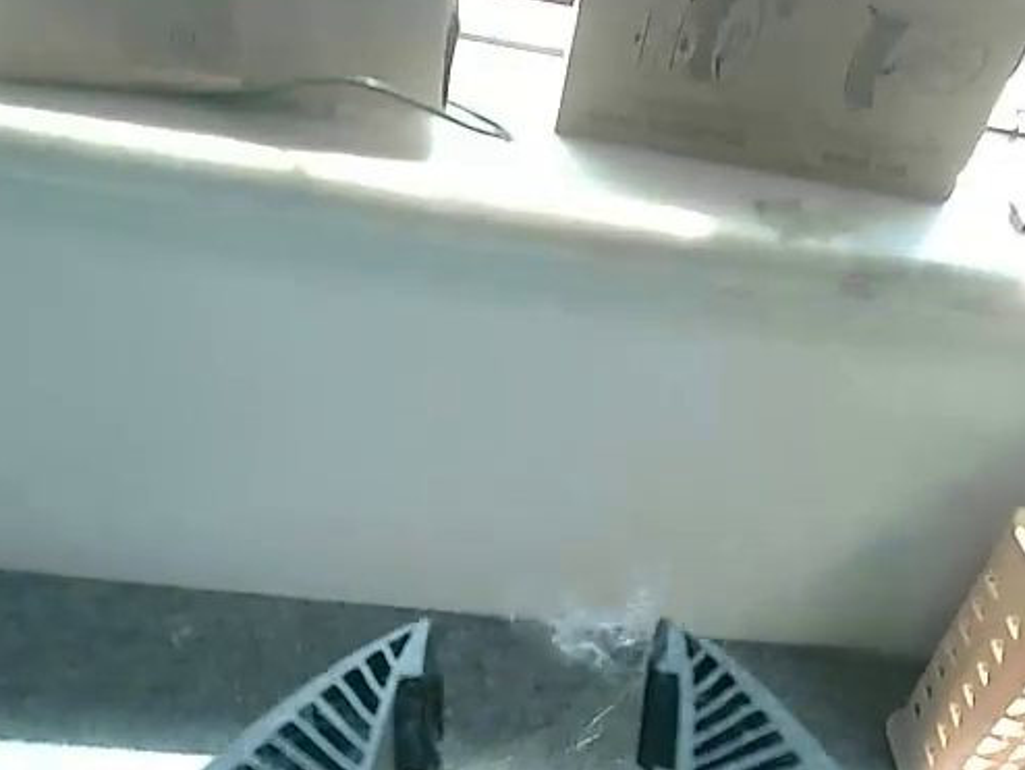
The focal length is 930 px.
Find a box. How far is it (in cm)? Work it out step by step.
Location: (855, 79)
Edges: (565, 87), (1001, 87)
Span in pixels = 1001 − 565 = 436 px
Real span ≈ 18.2 cm
Depth = focal length × real span ÷ span in pixels = 930 × 18.2 ÷ 436 = 38.8 cm
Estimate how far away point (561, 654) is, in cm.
54.5
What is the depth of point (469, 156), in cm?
38.1
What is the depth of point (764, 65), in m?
0.389
